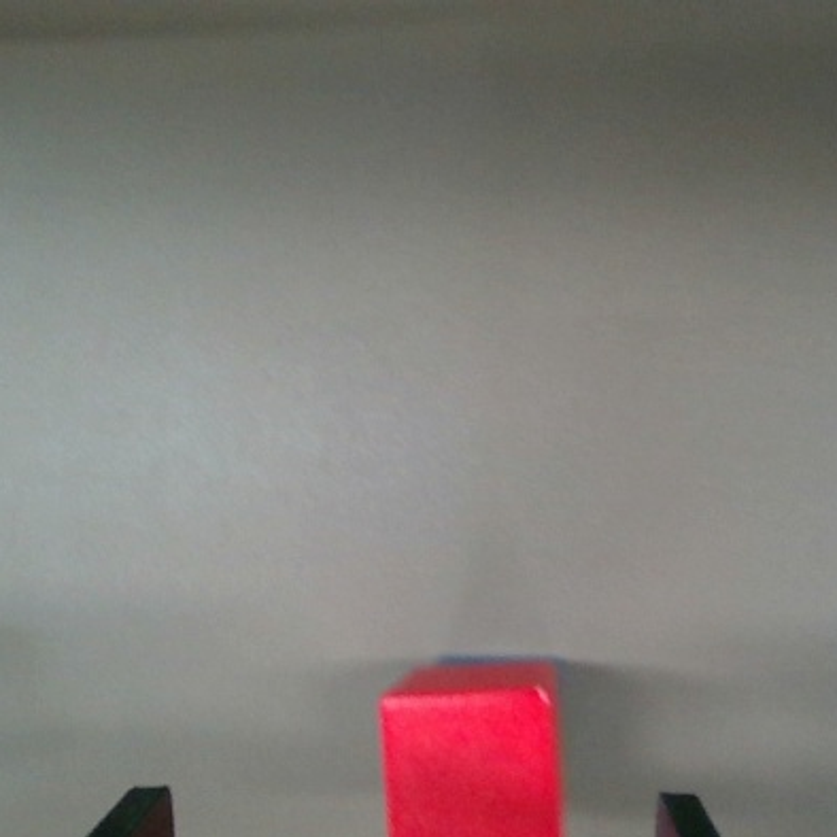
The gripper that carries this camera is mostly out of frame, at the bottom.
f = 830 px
the red block at (474, 761) distance (gripper tips) (centimeters) = 8.6
